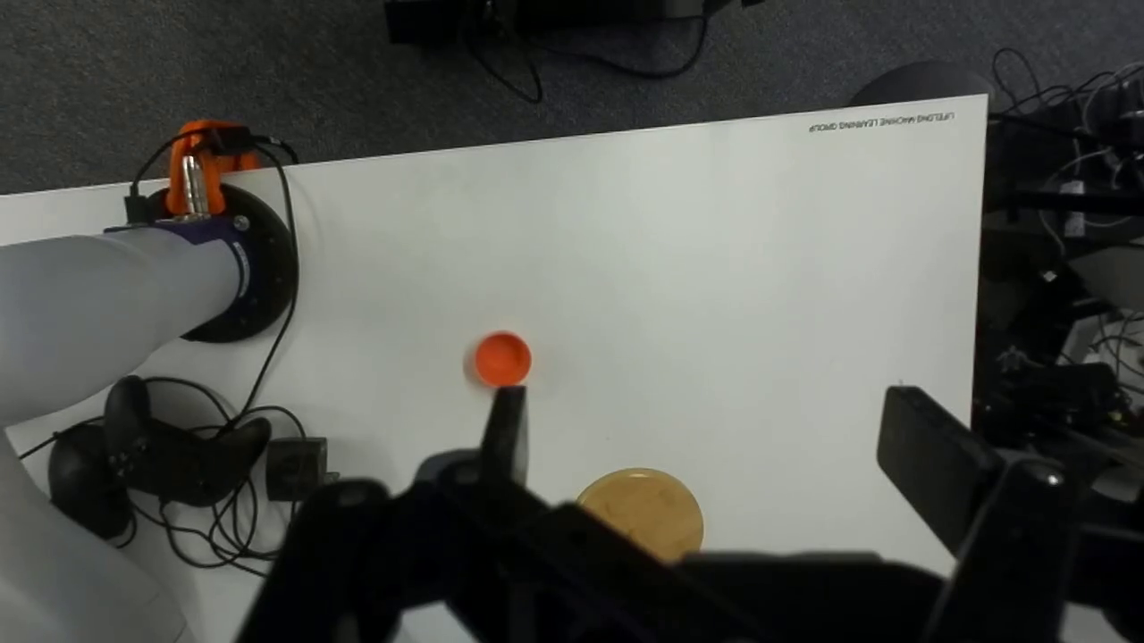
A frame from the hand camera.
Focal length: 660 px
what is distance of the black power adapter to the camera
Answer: 68.4 centimeters
